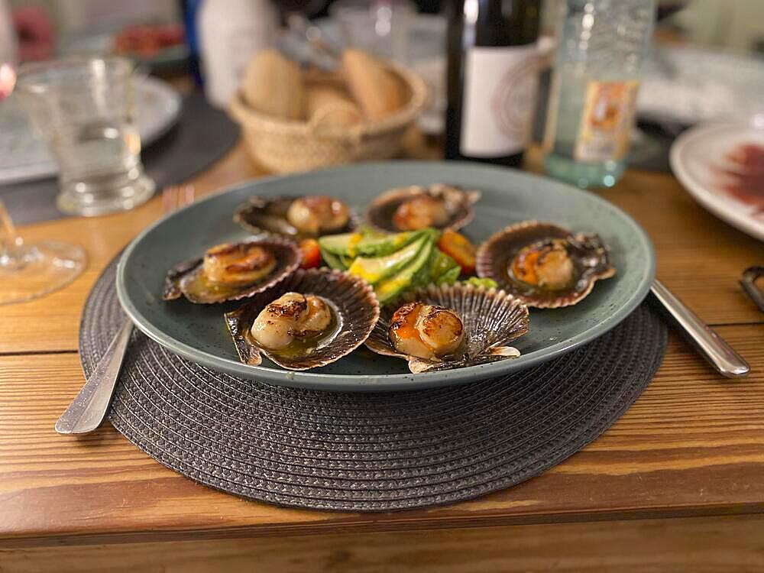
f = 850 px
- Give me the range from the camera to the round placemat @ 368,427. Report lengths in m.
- It's about 0.456 meters away.
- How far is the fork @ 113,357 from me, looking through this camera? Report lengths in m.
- Close to 0.498 meters.
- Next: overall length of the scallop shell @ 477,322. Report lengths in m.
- About 0.093 meters, I think.
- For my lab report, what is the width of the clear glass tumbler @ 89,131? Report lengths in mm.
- I'd put it at 75 millimeters.
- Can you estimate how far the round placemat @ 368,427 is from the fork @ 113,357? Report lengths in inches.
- Around 6.3 inches.
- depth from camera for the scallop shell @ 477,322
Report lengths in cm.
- It's roughly 50.8 centimeters from the lens.
